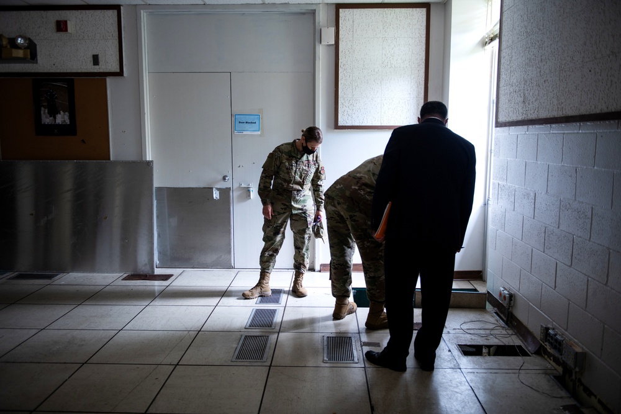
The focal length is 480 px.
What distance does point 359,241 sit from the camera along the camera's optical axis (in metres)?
3.08

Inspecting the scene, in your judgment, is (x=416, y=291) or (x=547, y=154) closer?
(x=547, y=154)

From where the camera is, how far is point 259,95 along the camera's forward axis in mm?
4688

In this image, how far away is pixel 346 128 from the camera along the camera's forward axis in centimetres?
462

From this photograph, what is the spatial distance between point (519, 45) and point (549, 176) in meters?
0.96

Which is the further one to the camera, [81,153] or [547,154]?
[81,153]

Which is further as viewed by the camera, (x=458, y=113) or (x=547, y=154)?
(x=458, y=113)

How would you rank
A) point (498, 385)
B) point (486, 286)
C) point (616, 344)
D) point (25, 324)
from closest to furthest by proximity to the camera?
point (616, 344)
point (498, 385)
point (25, 324)
point (486, 286)

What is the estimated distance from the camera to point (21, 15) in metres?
4.61

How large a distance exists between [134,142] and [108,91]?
55cm

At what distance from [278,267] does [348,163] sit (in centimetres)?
128

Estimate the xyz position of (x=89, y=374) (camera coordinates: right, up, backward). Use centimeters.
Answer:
(-124, -94, -267)

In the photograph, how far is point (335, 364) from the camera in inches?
110

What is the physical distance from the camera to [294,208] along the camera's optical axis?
12.9ft

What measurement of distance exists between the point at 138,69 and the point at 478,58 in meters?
3.23

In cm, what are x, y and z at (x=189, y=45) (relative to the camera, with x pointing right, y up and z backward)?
(-119, 158, -466)

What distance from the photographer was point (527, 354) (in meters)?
2.92

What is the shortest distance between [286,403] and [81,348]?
148 cm

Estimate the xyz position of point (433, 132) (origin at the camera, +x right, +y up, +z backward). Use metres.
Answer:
(0.64, 0.39, -2.47)

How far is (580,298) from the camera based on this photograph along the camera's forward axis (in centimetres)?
240

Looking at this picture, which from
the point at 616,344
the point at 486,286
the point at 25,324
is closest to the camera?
the point at 616,344

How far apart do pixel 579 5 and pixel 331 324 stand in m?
2.43

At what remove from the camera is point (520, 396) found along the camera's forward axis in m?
2.43
